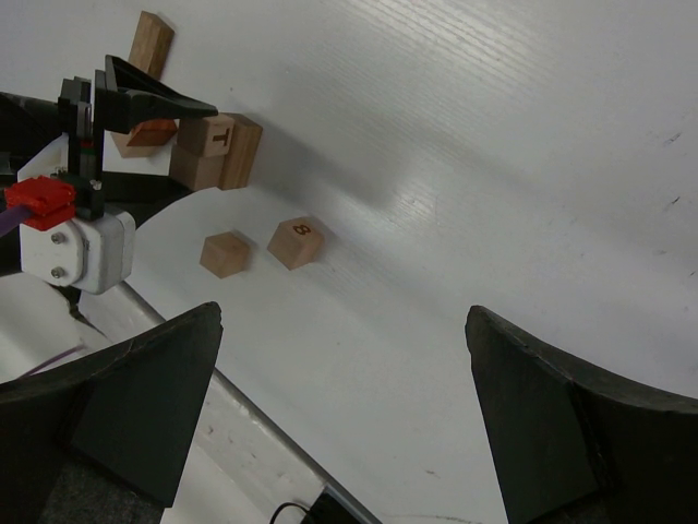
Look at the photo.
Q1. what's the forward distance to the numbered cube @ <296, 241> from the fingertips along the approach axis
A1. 15.2 centimeters.

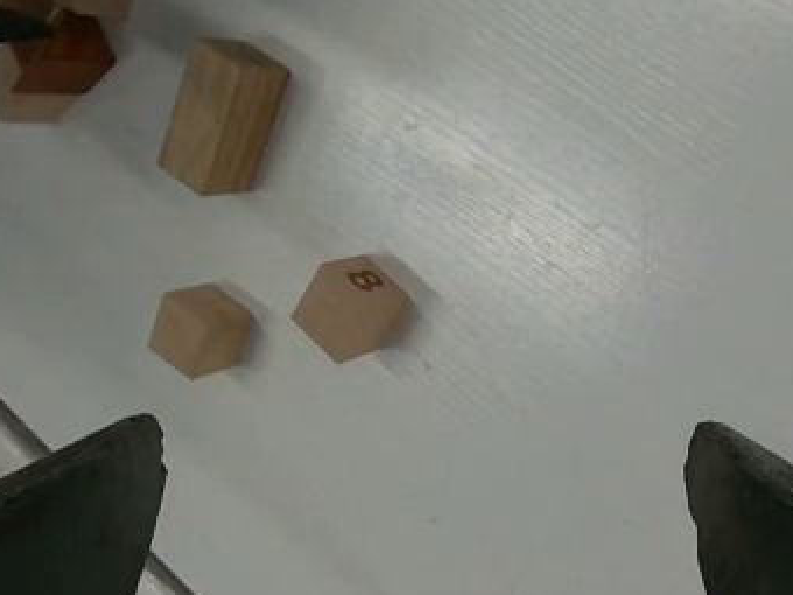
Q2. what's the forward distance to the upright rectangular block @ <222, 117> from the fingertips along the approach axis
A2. 22.1 centimeters.

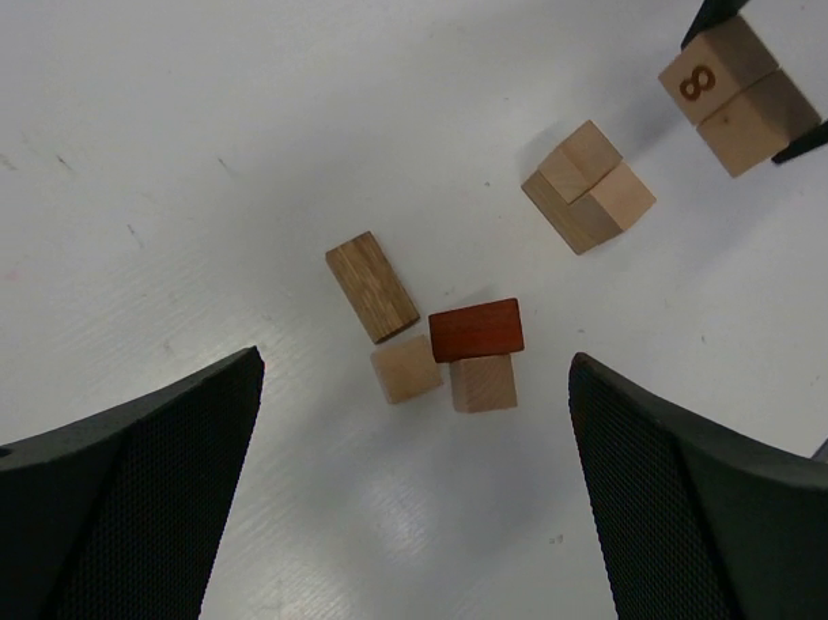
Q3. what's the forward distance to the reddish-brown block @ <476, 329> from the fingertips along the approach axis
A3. 9.9 centimeters.

